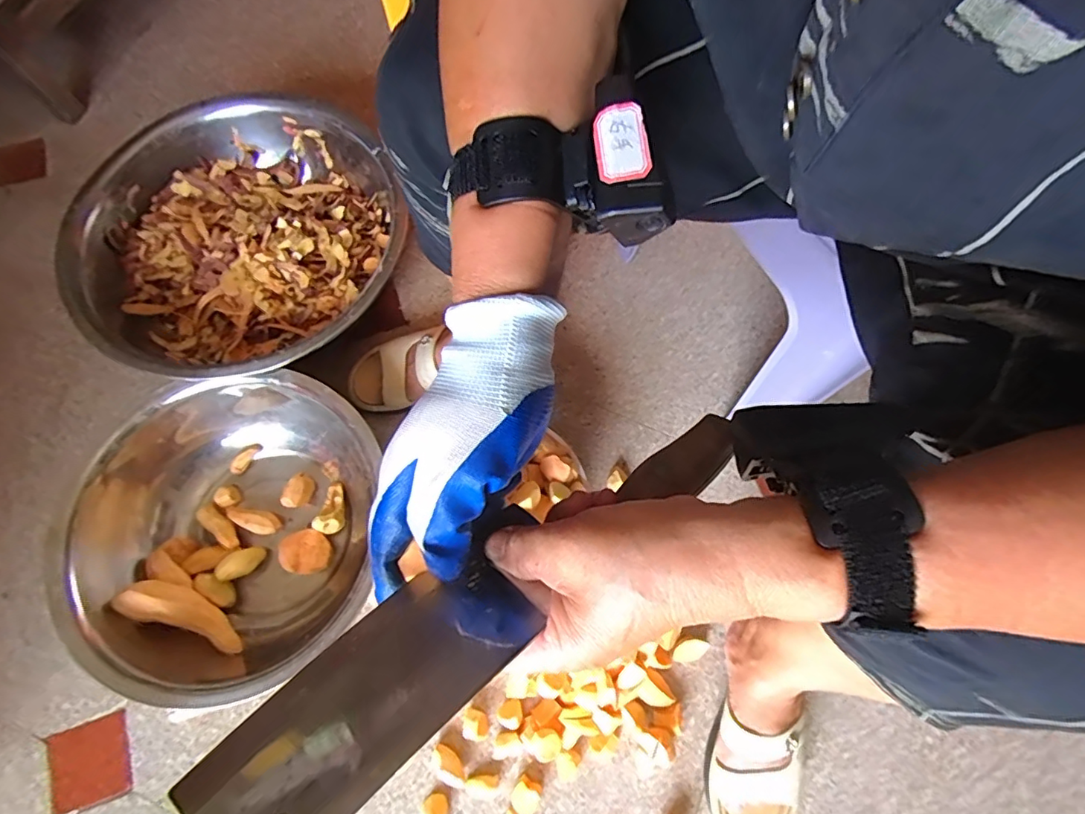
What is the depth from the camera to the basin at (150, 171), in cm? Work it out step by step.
Edge pixels: (56, 238), (407, 236)
True size parallel to the image plane ≈ 46.8 cm
Apparent size = sqrt((407 - 56)^2 + (238 - 236)^2) = 351 px
Focal length ≈ 530 px
Distance = focal length * true size / apparent size = 530 * 46.8 / 351 = 70.7 cm
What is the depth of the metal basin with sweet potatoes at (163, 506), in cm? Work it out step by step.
Edge pixels: (218, 379), (216, 707)
True size parallel to the image plane ≈ 37.4 cm
Apparent size = sqrt((218 - 216)^2 + (707 - 379)^2) = 328 px
Distance = focal length * true size / apparent size = 530 * 37.4 / 328 = 60.4 cm
